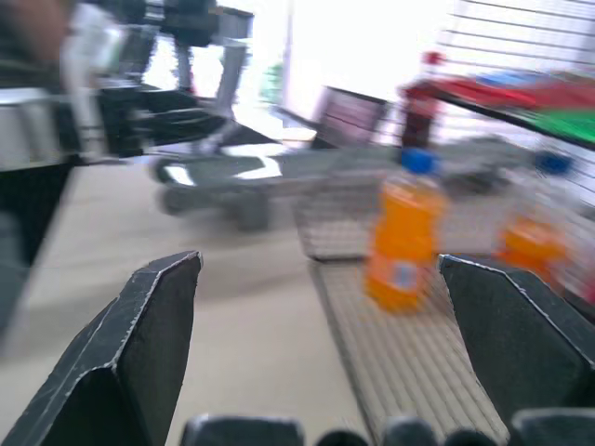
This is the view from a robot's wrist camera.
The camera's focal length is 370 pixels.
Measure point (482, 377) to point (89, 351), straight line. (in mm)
Close to 81 millimeters.
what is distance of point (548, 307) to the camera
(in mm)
67 millimeters, roughly.
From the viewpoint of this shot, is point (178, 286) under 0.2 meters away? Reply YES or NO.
YES
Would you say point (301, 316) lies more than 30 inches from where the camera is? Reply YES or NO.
NO
